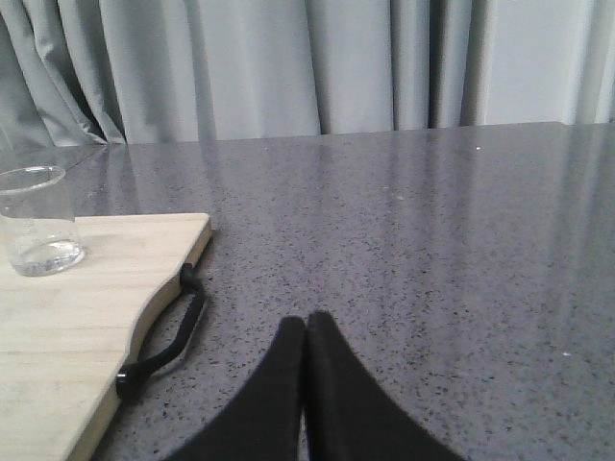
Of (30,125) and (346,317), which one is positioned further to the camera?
(30,125)

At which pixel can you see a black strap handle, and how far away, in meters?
(186, 332), 0.254 meters

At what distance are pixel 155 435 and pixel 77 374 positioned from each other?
1.82 inches

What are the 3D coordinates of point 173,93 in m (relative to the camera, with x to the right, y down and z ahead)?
(-0.207, -0.191, 0.710)

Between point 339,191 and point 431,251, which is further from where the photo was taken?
point 339,191

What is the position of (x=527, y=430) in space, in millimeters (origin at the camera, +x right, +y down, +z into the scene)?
(90, 88, 197)

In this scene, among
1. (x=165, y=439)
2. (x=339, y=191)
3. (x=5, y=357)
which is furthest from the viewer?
(x=339, y=191)

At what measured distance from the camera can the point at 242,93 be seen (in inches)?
27.83

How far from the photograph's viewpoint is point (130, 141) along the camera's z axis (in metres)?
0.714

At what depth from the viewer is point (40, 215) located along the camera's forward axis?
0.300m

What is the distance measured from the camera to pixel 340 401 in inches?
3.01

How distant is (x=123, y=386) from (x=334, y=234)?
20.5 cm

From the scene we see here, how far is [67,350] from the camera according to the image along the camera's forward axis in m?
0.231

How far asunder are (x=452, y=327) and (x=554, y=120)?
566 millimetres

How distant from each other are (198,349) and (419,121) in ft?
1.795

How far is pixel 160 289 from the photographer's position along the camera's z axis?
11.18 inches

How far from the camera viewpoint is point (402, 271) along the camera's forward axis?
0.322m

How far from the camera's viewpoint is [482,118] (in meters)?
0.706
